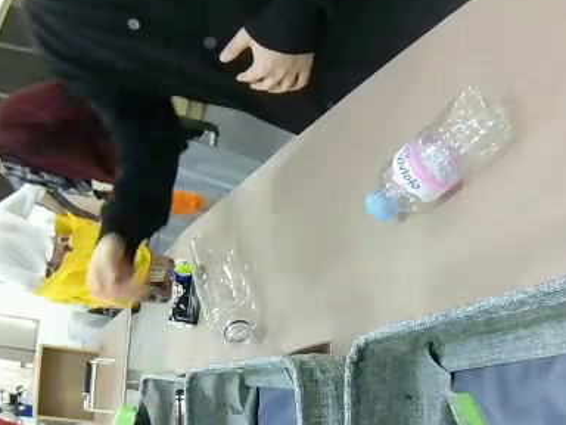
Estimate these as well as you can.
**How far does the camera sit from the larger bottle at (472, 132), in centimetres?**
Roughly 41.8 centimetres.

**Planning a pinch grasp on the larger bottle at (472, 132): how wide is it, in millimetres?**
Roughly 55 millimetres.

